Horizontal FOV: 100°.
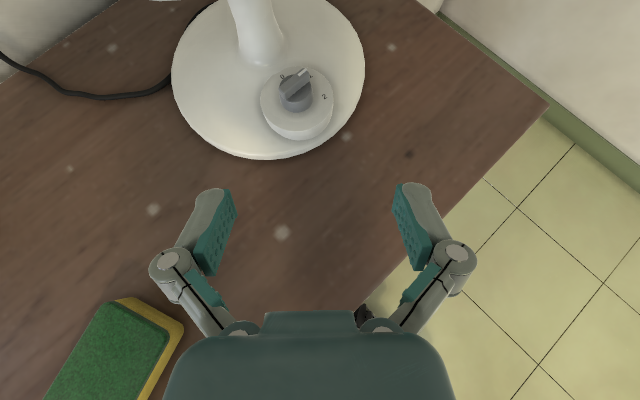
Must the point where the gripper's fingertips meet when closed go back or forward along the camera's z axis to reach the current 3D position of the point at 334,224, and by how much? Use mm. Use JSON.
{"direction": "forward", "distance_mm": 148}

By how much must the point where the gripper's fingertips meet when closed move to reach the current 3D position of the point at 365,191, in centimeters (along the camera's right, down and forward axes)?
(4.9, -0.8, 15.4)

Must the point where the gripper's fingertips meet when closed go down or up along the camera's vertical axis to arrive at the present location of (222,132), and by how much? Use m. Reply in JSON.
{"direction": "up", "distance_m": 0.067}

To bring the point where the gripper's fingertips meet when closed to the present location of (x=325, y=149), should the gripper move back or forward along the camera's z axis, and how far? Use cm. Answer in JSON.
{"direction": "forward", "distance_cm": 16.4}

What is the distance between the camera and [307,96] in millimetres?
240

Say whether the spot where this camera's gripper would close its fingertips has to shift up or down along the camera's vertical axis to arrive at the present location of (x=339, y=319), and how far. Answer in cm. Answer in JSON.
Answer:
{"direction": "down", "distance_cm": 2.9}

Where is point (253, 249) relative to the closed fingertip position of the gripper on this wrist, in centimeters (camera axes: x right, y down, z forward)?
(-6.2, 4.9, 14.3)

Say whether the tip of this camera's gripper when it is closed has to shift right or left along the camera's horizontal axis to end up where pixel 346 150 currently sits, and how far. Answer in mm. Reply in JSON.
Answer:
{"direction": "right", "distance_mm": 31}

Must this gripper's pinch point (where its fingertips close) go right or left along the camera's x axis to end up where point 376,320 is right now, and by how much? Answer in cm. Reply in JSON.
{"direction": "right", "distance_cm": 1.8}

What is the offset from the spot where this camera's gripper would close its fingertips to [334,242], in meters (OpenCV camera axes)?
(0.017, 0.042, 0.144)

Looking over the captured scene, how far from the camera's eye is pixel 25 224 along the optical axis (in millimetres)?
271

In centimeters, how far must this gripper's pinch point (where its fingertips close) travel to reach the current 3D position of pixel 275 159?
17.3

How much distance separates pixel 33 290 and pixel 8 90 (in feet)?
0.748

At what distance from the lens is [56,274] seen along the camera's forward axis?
261mm

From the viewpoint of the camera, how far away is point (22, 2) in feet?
0.928

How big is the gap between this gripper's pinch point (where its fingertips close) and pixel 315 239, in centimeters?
15.0

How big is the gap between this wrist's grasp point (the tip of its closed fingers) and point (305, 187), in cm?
15.7

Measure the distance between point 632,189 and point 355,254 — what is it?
1.476m

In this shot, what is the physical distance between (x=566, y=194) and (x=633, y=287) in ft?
1.309

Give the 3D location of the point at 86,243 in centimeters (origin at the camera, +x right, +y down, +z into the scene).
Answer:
(-23.0, 4.3, 26.7)
